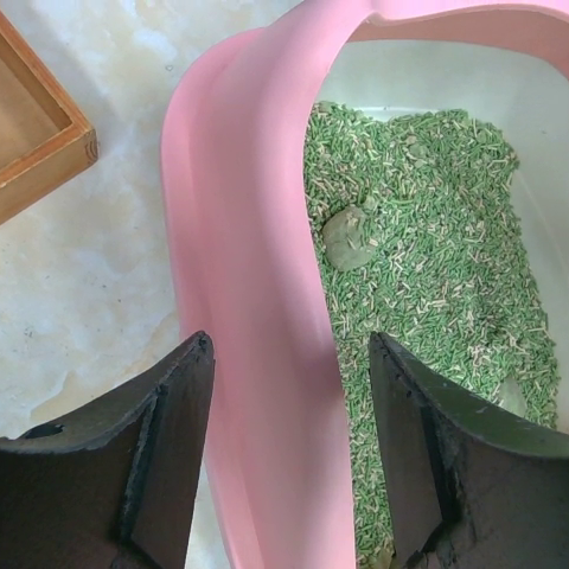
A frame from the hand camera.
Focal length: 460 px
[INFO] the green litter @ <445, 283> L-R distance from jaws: 10 centimeters to the right
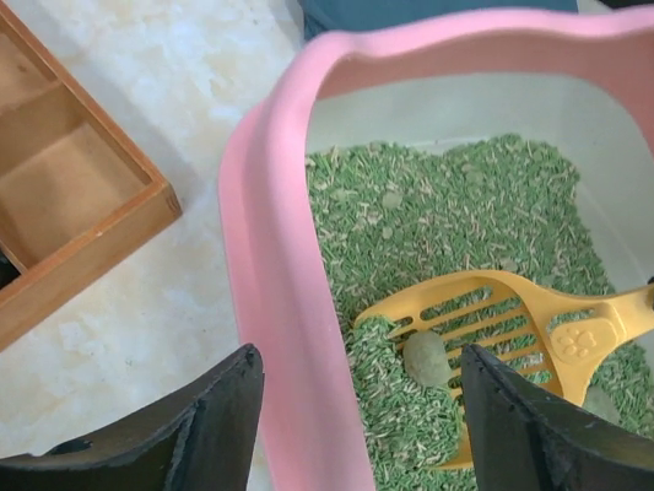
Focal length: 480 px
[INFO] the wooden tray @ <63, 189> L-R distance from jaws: 19 centimeters to the left
